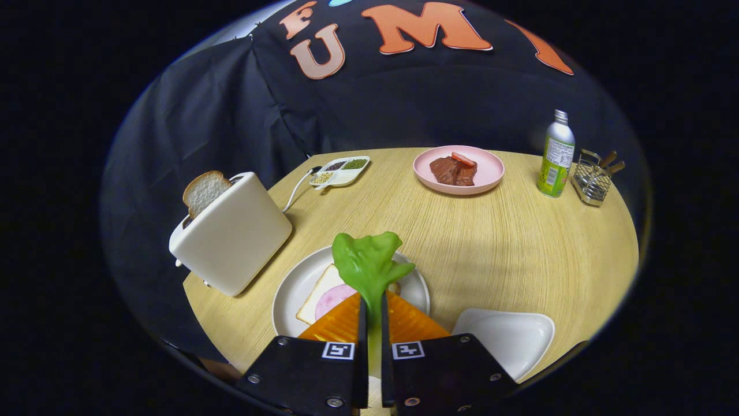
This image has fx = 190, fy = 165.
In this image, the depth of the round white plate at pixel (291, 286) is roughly 23 centimeters.
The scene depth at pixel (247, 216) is 26 centimeters.
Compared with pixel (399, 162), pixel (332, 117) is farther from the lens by 25 centimeters.
